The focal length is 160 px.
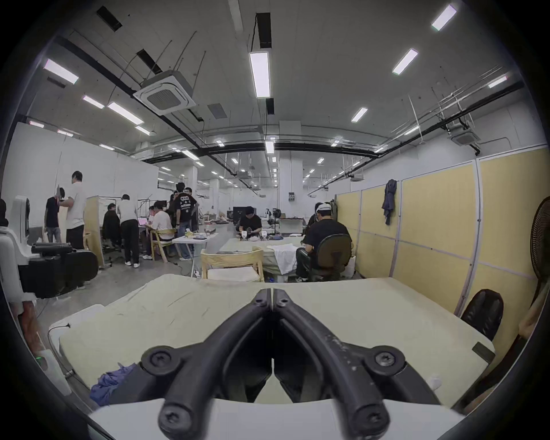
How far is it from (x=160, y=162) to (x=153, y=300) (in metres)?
8.109

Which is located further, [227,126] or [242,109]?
[227,126]

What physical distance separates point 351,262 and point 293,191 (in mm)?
4802

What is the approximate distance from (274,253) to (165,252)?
2.623 metres

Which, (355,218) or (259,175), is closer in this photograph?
(355,218)

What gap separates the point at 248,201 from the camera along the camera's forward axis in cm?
761.8

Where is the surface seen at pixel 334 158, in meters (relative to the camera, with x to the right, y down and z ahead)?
(2.845, -2.974, 7.113)

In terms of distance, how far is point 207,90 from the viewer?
4.074m

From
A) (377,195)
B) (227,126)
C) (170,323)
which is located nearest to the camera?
(170,323)

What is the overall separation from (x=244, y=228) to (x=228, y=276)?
2201 millimetres

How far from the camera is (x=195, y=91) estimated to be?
4008mm

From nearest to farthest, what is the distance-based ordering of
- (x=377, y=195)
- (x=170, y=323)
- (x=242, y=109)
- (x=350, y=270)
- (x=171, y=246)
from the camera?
(x=170, y=323) → (x=377, y=195) → (x=350, y=270) → (x=171, y=246) → (x=242, y=109)

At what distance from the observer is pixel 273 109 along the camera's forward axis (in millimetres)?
5718

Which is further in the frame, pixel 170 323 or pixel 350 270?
pixel 350 270

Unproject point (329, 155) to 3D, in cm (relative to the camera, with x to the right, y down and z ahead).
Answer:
(262.0, -313.3, 710.7)

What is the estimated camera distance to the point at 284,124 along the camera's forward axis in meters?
6.557

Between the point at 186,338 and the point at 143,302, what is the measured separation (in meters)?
0.450

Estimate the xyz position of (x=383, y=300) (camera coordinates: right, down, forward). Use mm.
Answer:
(692, 506, 802)

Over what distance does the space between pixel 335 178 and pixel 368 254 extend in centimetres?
591.1

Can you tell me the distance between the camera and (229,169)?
24.447ft

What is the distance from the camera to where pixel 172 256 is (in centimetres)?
324.8

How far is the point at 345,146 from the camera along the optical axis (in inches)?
253.40

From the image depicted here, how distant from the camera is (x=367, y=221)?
7.178ft
